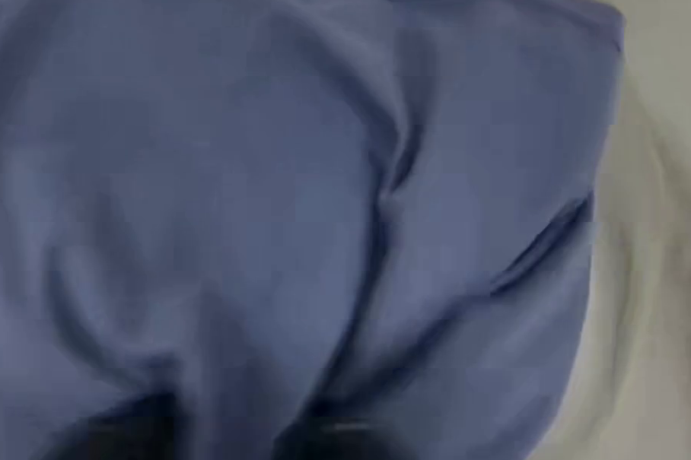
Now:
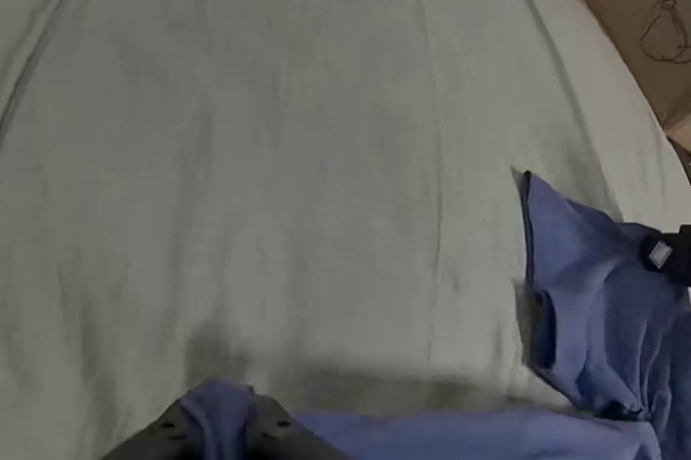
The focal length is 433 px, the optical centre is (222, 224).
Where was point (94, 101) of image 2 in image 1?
out of view
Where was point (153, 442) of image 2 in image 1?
on the gripper
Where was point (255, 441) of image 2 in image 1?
on the gripper
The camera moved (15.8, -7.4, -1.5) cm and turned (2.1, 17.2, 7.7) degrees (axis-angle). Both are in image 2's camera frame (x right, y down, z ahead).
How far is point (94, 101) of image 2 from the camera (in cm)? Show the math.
Match in image 1: out of view, so can't triangulate
Depth ≈ 22.7 cm
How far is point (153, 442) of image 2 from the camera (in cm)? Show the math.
Match in image 1: it moves with the camera, so can't triangulate
Depth ≈ 8.6 cm
